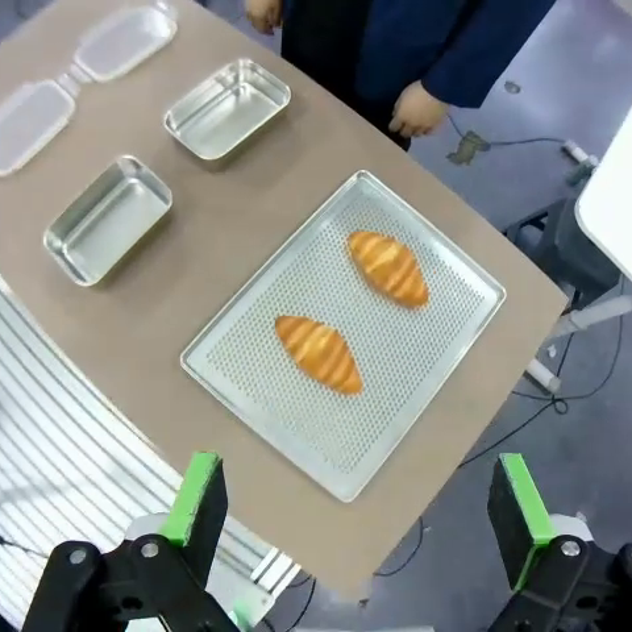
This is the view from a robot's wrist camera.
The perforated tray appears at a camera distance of 25.4 inches.
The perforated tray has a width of 16.0 inches.
